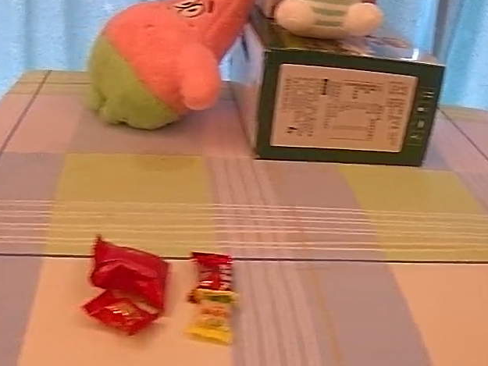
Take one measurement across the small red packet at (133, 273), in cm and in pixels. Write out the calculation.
Real size ≈ 5.8 cm
Opposite edges: (92, 257), (166, 287)
Size in pixels = √((166 - 92)² + (287 - 257)²) = 80 px
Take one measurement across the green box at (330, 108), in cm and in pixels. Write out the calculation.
Real size ≈ 13.6 cm
Opposite edges: (324, 161), (340, 40)
Size in pixels = √((340 - 324)² + (161 - 40)²) = 122 px
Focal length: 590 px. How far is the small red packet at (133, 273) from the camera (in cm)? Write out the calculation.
Depth = focal length × real size / size in pixels = 590 × 5.8 / 80 = 42.8 cm
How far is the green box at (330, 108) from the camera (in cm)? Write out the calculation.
Depth = focal length × real size / size in pixels = 590 × 13.6 / 122 = 65.8 cm
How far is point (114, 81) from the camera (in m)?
0.620
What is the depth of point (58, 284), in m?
0.428
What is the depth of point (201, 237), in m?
0.504
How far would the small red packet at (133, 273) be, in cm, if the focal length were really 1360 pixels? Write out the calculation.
Depth = focal length × real size / size in pixels = 1360 × 5.8 / 80 = 98.6 cm
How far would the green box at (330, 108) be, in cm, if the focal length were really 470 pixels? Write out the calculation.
Depth = focal length × real size / size in pixels = 470 × 13.6 / 122 = 52.4 cm
